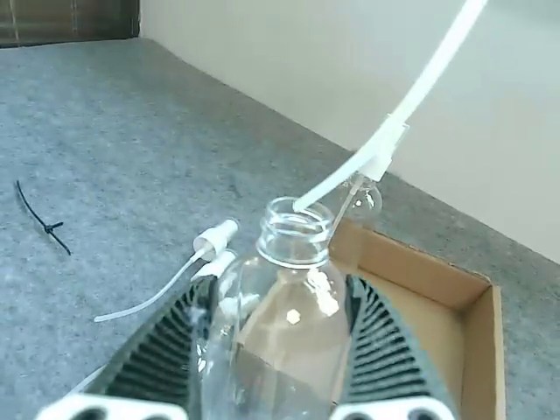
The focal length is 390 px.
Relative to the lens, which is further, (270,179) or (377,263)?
(270,179)

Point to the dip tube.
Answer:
[412,97]

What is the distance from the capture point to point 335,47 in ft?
1.615

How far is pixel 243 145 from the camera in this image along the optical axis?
481 millimetres

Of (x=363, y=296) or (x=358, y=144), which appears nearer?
(x=363, y=296)

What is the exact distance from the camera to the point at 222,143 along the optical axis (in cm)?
47.4

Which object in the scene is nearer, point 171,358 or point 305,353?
point 171,358

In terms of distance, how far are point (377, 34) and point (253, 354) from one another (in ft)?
1.424

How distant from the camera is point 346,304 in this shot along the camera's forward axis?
11.4 cm

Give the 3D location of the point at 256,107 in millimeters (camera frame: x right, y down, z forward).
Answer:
(-48, -152, 578)

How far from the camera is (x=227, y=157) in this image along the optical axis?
17.75 inches

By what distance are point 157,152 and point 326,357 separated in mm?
367

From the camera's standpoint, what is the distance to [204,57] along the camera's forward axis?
63.7 centimetres

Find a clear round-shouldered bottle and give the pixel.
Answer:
[289, 263]

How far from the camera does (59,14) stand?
0.612 meters

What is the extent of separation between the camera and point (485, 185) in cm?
44.2

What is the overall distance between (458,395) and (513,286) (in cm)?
15.4

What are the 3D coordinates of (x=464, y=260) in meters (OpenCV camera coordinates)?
(0.173, 0.050, 0.394)

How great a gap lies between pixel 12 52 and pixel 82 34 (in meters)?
0.128
